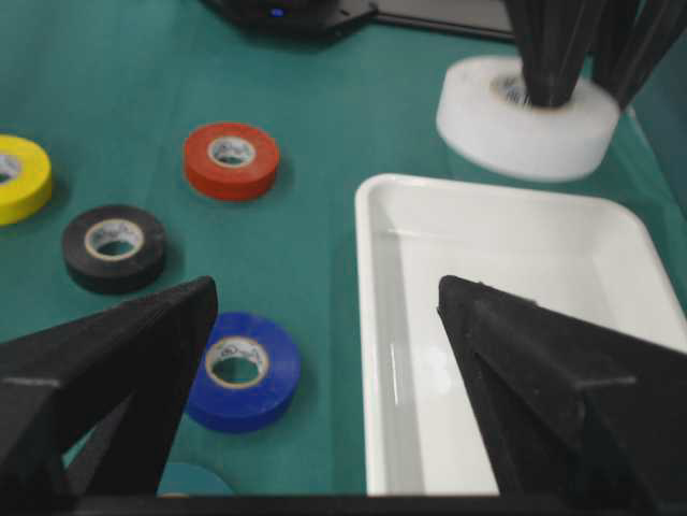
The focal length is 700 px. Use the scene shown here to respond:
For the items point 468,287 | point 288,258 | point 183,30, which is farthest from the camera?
point 183,30

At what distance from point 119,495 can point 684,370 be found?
3.45 inches

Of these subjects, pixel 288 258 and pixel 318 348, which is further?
pixel 288 258

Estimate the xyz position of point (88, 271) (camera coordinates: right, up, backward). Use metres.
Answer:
(-0.154, -0.002, -0.428)

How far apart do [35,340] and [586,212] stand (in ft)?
1.58

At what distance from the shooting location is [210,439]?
0.38 m

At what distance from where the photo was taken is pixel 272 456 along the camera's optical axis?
38.3cm

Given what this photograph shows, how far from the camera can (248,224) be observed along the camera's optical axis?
500mm

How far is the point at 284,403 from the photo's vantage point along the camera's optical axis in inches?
15.53

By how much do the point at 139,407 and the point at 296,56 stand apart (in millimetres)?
579

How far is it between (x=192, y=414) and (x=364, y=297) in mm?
120

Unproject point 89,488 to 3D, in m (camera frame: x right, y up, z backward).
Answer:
(-0.041, -0.036, -0.115)

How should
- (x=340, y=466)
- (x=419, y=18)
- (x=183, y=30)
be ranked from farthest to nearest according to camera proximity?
1. (x=419, y=18)
2. (x=183, y=30)
3. (x=340, y=466)

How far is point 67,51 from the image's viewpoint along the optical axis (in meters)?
0.60

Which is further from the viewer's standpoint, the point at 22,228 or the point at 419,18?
the point at 419,18

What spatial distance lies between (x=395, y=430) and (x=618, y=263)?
227mm

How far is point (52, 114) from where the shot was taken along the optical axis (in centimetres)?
54.1

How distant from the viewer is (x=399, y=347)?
44.7 centimetres

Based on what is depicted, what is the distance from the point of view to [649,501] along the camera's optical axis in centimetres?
7.8

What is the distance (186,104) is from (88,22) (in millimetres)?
147

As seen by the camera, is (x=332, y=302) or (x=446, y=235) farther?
(x=446, y=235)

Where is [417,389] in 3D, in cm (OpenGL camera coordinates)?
(4.7, -7.5, -42.9)

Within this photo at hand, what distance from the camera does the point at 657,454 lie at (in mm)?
78
